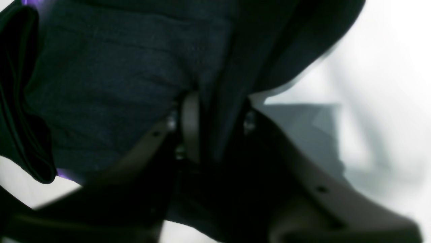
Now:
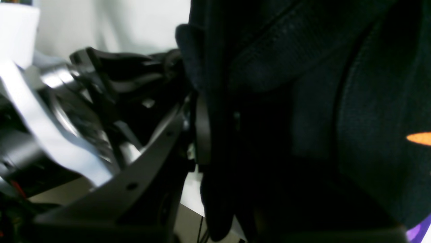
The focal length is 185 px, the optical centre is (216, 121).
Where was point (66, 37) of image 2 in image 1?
out of view
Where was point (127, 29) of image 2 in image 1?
out of view
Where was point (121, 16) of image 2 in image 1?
out of view
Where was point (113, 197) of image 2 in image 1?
on the gripper
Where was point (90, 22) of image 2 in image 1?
out of view
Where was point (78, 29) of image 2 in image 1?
out of view
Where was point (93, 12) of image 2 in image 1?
out of view
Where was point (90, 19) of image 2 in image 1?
out of view
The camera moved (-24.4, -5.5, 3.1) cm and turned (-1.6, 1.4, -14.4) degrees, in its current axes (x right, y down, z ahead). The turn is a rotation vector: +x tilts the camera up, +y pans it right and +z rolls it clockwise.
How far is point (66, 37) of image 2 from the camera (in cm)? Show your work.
Match in image 1: out of view, so can't triangulate
Estimated depth ≈ 24.8 cm
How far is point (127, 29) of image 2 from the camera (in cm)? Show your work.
Match in image 1: out of view, so can't triangulate
Estimated depth ≈ 20.6 cm
